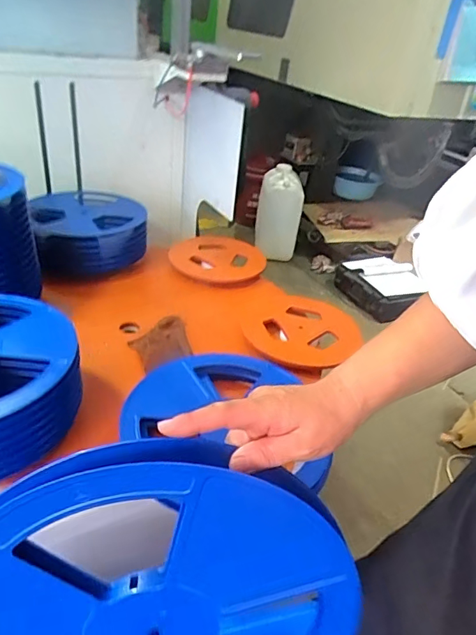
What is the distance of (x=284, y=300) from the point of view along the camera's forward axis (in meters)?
1.20

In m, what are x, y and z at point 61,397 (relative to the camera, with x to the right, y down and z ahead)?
(-0.263, 0.119, 0.698)

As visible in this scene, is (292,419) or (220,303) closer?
(292,419)

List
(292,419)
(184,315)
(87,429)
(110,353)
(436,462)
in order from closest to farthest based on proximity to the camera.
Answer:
(292,419)
(87,429)
(110,353)
(184,315)
(436,462)

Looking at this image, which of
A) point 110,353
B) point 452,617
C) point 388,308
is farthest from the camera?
point 388,308

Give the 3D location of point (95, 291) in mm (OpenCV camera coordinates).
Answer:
(-354, -64, 1162)

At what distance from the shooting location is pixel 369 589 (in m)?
0.61

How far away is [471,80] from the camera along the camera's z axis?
2.09 metres

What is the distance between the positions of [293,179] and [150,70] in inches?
51.03

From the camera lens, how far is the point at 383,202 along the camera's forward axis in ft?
9.07

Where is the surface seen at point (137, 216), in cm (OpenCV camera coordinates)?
(-27.0, -27.2, 125.9)

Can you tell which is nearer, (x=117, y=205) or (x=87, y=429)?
(x=87, y=429)

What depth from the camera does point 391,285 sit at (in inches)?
84.84

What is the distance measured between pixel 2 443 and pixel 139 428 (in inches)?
7.36

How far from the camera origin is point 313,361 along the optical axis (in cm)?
100.0

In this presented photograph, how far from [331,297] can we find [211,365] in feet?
5.25

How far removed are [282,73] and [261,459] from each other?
2.60 m

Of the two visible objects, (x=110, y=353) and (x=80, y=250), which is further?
(x=80, y=250)

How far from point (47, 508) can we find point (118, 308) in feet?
2.65

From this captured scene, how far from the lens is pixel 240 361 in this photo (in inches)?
33.57

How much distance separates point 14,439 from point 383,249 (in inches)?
89.11

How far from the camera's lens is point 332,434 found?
13.77 inches

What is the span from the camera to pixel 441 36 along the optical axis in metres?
1.87
